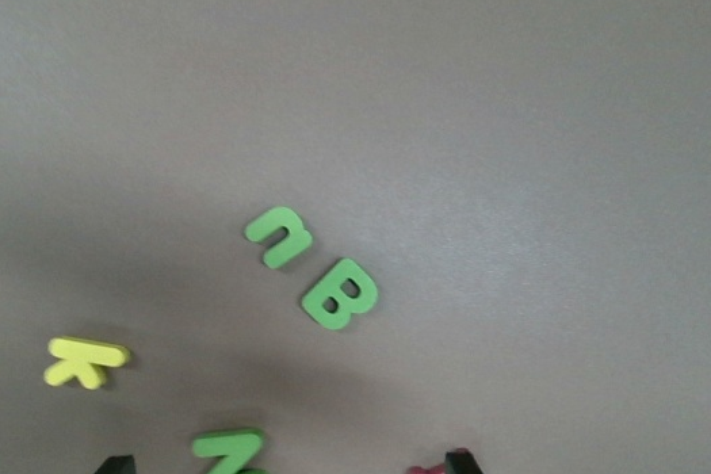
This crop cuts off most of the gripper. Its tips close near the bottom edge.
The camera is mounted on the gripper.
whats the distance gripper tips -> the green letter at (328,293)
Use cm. 8.9
